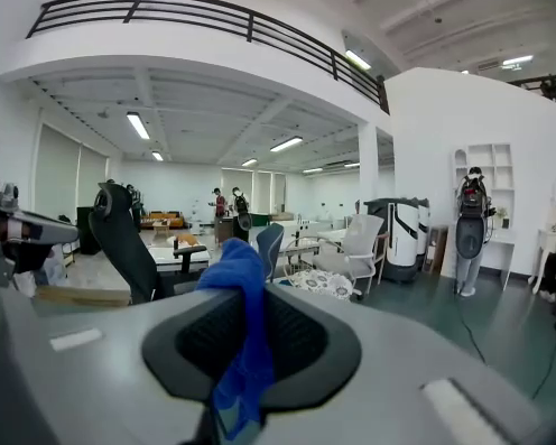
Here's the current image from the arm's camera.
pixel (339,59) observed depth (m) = 2.2
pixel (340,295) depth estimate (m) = 1.0
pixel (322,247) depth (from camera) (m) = 2.2
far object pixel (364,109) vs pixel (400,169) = pixel (400,169)
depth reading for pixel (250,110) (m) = 2.5
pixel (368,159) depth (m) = 2.6
